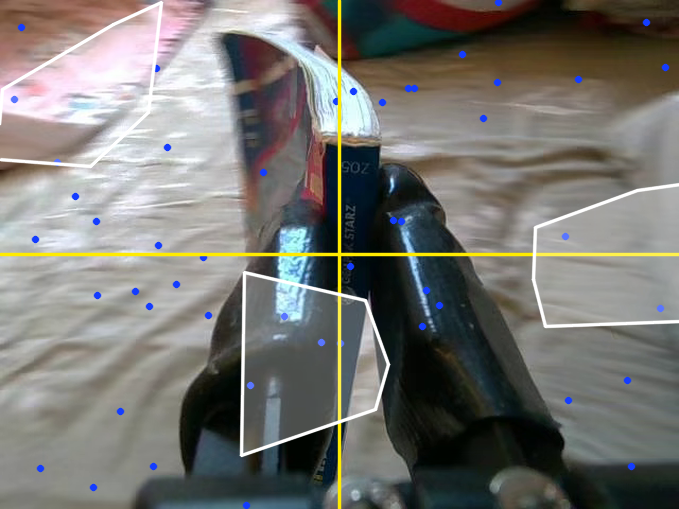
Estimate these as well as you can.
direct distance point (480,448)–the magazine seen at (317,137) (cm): 5.9
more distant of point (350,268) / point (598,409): point (598,409)
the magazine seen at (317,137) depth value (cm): 7.7
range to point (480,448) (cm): 6.6
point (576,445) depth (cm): 33.3
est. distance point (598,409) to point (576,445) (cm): 3.9
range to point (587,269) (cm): 43.8
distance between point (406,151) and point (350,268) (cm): 54.5
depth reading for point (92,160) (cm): 72.9
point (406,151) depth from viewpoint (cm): 60.1
